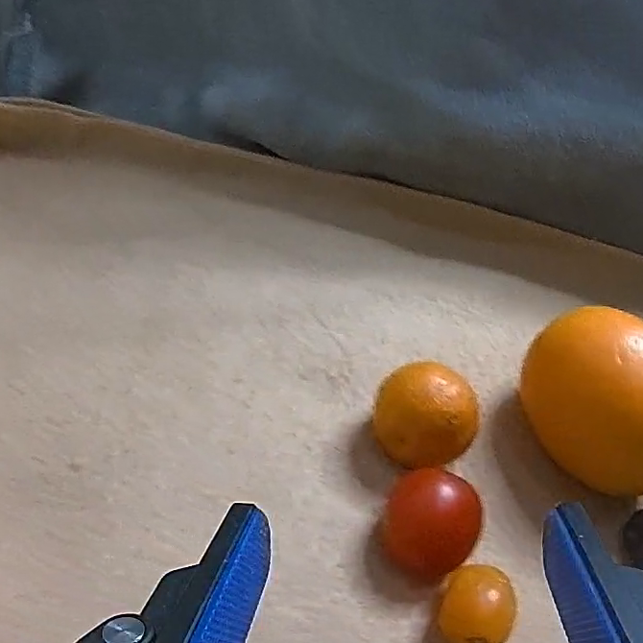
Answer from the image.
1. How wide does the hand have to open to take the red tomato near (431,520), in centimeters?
3.0 centimeters
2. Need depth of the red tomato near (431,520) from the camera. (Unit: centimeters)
16.7 centimeters
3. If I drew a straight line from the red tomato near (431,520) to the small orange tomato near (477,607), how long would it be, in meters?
0.029 meters
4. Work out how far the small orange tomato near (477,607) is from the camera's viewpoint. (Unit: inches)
6.1 inches
